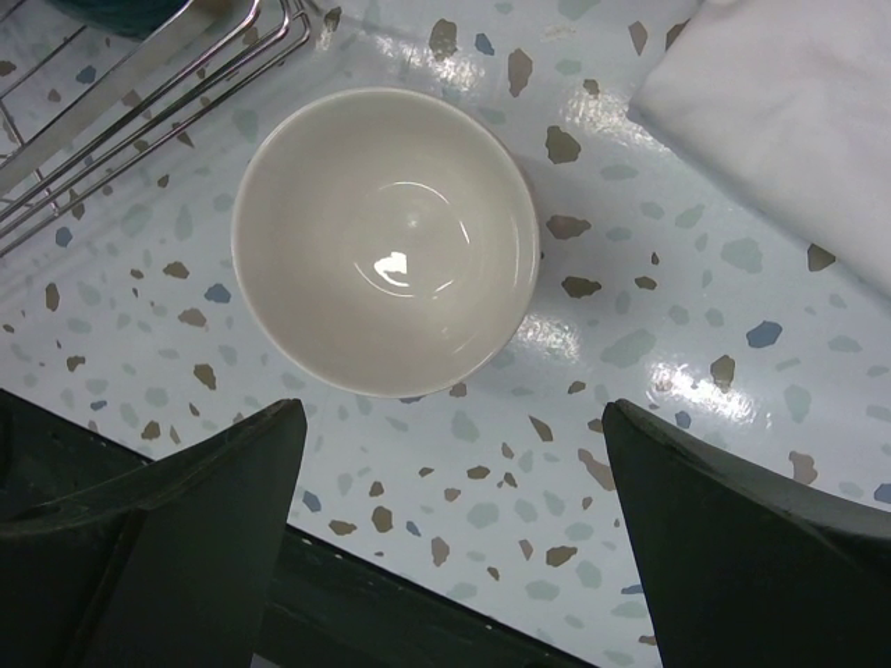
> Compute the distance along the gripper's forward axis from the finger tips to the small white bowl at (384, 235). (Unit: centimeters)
~12.5 centimeters
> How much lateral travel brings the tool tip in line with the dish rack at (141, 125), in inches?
7.3 inches to the left
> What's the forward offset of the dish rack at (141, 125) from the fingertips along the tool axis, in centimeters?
~22.3 centimeters
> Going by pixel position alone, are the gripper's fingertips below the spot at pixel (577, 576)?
no
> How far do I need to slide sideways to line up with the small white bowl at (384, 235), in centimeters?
3.3 centimeters to the left
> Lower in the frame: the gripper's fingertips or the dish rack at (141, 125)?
the gripper's fingertips
